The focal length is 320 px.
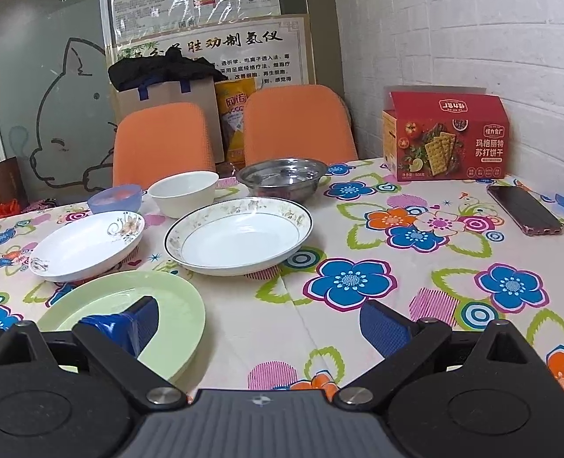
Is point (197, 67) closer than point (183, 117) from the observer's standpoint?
No

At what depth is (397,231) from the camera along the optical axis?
39.4 cm

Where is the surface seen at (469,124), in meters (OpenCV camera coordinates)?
(0.328, -0.177, 0.481)

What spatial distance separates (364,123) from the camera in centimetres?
128.1

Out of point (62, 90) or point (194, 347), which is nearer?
point (194, 347)

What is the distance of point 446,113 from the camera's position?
0.487 m

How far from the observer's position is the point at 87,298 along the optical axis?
0.304 metres

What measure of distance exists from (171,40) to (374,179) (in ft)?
4.037

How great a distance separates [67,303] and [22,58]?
175.1cm

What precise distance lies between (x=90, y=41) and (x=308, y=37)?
106.6 centimetres

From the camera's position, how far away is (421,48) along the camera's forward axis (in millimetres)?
727

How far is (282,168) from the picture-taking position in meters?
0.554

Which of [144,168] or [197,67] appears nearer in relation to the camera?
[144,168]

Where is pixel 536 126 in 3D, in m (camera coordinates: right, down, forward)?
(0.453, -0.175, 0.426)

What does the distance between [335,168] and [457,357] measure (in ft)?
1.913

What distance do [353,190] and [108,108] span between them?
140.1 centimetres

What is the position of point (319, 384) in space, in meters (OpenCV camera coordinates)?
(0.027, 0.109, 0.211)

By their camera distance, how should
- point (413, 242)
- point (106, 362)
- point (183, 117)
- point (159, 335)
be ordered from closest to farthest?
point (106, 362), point (159, 335), point (413, 242), point (183, 117)

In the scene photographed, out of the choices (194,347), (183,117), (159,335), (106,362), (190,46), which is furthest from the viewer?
(190,46)

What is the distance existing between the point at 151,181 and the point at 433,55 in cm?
93.4

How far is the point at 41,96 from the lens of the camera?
127.5 cm

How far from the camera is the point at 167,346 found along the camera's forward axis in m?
0.255

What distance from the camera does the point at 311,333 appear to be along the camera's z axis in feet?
0.856
